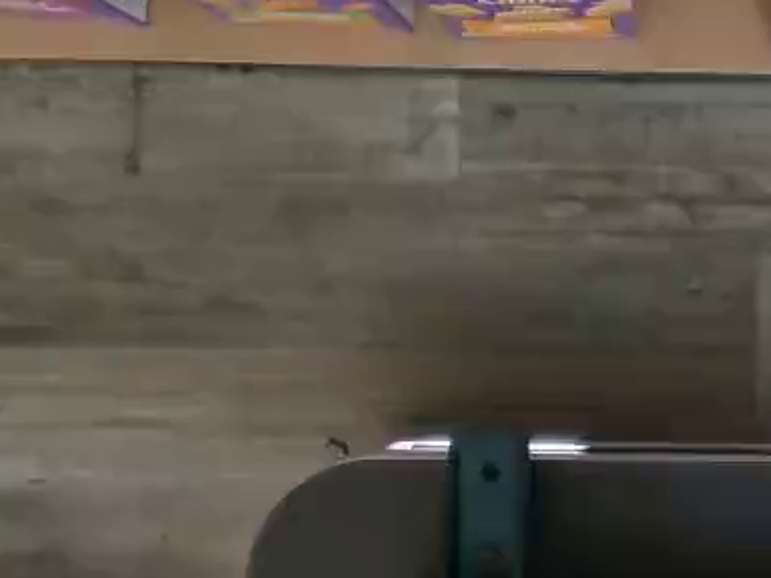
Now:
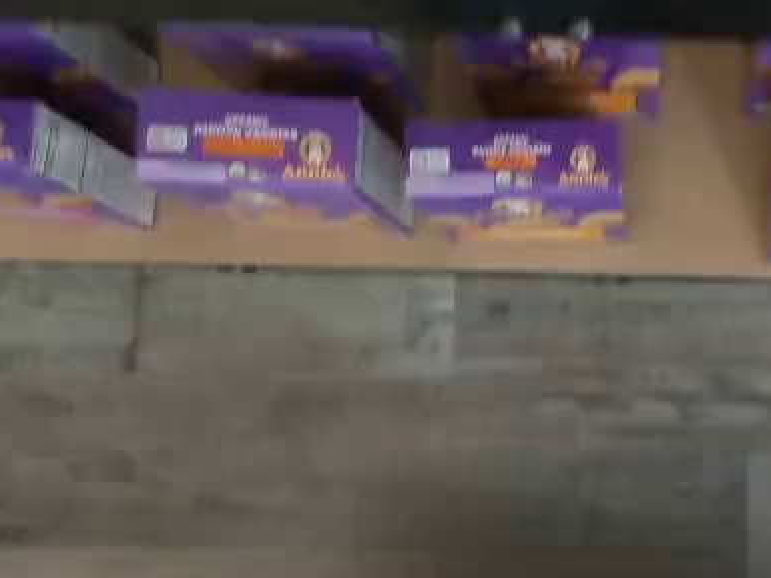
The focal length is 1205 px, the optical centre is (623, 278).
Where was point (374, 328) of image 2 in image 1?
[378, 129]
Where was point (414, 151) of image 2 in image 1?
out of view
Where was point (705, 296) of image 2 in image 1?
[716, 95]
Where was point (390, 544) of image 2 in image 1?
[402, 344]
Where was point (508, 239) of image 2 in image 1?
[513, 33]
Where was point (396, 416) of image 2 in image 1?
[403, 218]
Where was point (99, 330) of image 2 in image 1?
[100, 131]
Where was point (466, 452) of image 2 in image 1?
[475, 254]
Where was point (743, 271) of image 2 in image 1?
[755, 67]
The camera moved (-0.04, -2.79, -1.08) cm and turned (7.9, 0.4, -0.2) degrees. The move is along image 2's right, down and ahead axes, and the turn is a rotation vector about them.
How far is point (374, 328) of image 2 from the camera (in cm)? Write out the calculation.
Same point in image 1: (378, 129)
Lens distortion: small
Corrected for the turn = (378, 129) rotated by (-7.9, -0.4, 0.2) degrees = (371, 295)
Shift in y = 295 - 328 = -33 px
Pixels from centre = 295 - 278 = 17 px
Depth = (focal length · move down - pixels from centre · move ahead) / shift = (1205 · (-2.79) - 17 · (-1.08)) / (-33) = (-3361.95 - (-18.36)) / (-33) = -3343.59 / (-33) = 101.3 cm
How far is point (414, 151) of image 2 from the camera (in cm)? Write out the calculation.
Same point in image 1: out of view, so can't triangulate
Estimated depth ≈ 75.8 cm
